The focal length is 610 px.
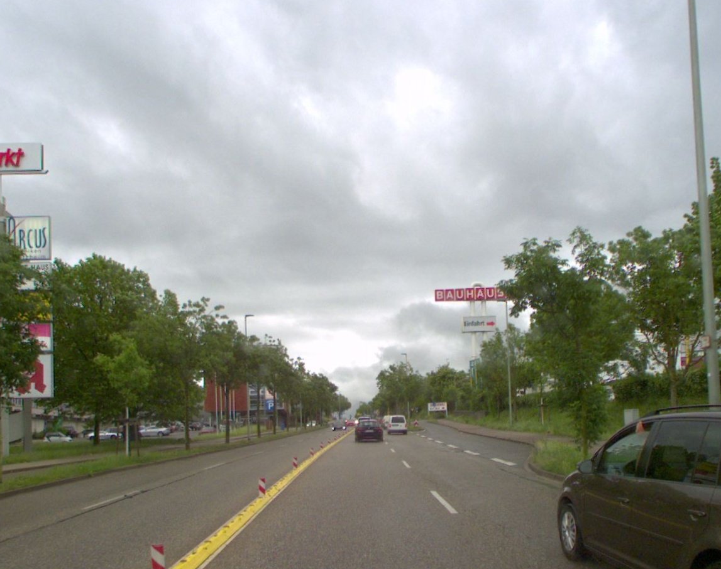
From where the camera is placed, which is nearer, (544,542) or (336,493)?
(544,542)

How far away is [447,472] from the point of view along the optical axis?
16.4 metres

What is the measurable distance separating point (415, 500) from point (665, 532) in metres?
6.71

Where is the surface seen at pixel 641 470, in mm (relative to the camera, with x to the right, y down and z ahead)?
(2469, 1609, 5243)

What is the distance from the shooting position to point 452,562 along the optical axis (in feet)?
20.0

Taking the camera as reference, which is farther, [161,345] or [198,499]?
[161,345]

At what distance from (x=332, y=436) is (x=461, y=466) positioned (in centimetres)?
2266

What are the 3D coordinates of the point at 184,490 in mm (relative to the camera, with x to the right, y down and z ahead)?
(-4024, 4604, 13125)

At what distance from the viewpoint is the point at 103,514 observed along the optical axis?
397 inches

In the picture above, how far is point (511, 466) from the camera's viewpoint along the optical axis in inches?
723

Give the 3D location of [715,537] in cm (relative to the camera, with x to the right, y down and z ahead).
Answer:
(236, 165, 388)

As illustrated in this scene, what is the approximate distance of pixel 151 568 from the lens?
5065 mm

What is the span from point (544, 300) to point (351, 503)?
771 cm

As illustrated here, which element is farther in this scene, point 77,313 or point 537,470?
point 77,313

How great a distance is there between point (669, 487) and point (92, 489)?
1398 centimetres

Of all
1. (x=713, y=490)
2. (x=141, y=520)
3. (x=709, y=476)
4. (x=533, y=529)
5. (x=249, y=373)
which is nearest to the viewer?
(x=713, y=490)

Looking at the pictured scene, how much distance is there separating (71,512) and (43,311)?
634 centimetres

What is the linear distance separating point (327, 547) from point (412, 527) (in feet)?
5.30

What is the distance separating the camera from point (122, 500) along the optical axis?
38.9 ft

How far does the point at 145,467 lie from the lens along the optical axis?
2202cm

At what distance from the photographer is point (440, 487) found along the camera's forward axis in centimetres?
1297

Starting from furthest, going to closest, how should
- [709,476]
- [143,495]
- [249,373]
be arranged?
[249,373] → [143,495] → [709,476]

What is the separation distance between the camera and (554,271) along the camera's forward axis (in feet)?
49.7
